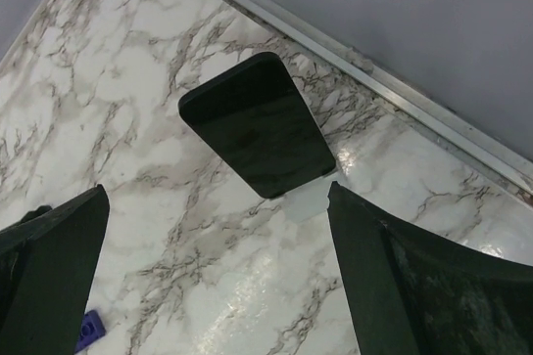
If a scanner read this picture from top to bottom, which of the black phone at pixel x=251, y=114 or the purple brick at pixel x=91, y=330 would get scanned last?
the purple brick

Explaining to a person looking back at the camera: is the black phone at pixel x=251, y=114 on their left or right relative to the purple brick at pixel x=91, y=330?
left

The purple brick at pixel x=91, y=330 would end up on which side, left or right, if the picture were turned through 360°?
left

